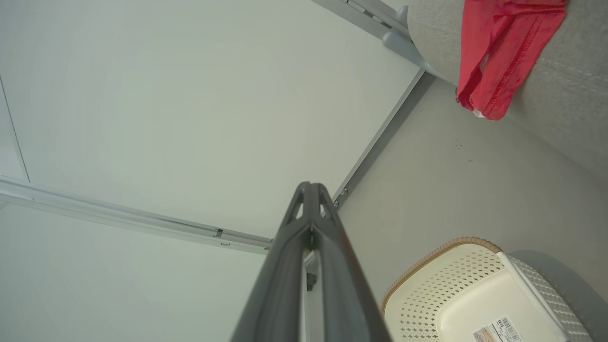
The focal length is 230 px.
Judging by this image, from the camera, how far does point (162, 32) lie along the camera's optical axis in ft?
2.039

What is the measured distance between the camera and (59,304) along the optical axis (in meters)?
0.763

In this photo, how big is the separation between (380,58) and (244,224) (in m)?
0.900

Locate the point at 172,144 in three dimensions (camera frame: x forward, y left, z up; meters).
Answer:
(0.839, 0.488, 0.160)

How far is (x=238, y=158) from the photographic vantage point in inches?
35.31

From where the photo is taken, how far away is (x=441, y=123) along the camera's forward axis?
704 mm

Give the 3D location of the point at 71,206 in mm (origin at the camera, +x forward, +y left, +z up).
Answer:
(923, 988, -81)

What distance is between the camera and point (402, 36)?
0.666 metres

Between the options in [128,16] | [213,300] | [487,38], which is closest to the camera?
[487,38]

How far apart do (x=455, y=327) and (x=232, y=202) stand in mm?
890

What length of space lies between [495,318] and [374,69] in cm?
71.1

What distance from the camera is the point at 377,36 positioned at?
668mm

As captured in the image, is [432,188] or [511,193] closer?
[511,193]

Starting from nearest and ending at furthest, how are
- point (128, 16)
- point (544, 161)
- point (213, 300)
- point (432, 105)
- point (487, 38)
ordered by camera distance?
point (487, 38) → point (544, 161) → point (128, 16) → point (432, 105) → point (213, 300)

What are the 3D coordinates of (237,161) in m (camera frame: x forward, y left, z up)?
(0.908, 0.269, 0.103)

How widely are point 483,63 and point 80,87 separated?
40.01 inches

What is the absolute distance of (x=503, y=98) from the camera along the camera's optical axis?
0.219 m

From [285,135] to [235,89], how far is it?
0.738 ft

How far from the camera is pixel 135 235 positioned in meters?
0.938

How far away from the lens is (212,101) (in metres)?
0.755

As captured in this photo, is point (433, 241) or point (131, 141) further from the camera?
point (131, 141)

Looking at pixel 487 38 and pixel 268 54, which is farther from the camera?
pixel 268 54

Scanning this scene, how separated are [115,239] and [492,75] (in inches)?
47.73
